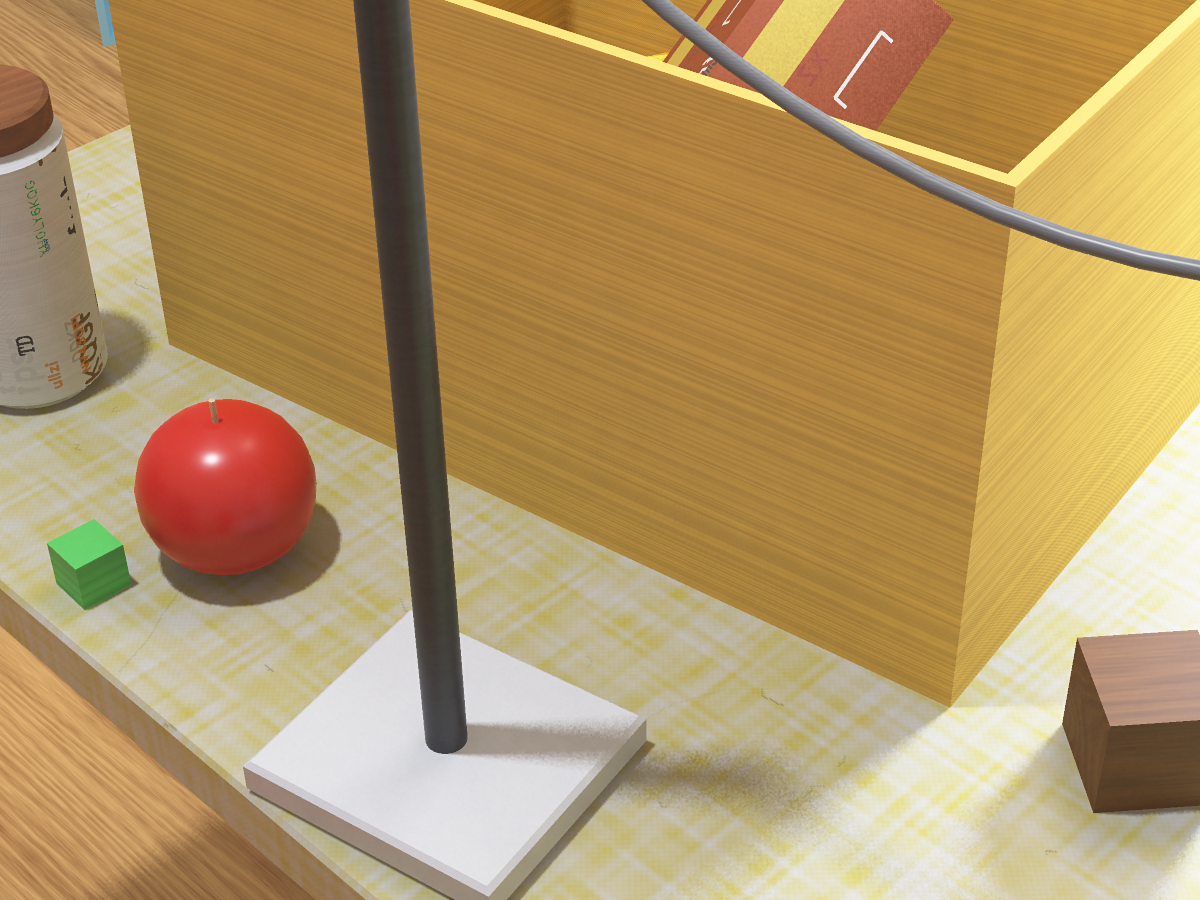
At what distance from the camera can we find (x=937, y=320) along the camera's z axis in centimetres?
66.5

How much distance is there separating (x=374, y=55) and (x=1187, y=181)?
0.35m

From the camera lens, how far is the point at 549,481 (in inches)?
32.63

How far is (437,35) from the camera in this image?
0.73m

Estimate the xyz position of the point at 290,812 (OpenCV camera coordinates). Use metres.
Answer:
(-0.108, 0.126, 0.722)

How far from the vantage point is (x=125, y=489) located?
86.3cm

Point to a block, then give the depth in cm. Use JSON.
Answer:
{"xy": [1136, 719], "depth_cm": 69.2}

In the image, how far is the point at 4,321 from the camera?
34.32 inches

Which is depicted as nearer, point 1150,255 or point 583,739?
point 1150,255

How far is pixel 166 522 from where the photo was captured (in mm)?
785

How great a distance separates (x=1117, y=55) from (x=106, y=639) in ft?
1.64

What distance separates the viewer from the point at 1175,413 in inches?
34.24

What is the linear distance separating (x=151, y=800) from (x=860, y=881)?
3.091 feet

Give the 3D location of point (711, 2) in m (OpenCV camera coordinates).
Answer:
(0.048, -0.192, 0.891)

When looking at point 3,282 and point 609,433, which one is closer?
point 609,433

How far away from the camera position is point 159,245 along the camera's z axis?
90.7 cm

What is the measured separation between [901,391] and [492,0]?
1.432ft

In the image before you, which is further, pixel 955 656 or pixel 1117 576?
pixel 1117 576
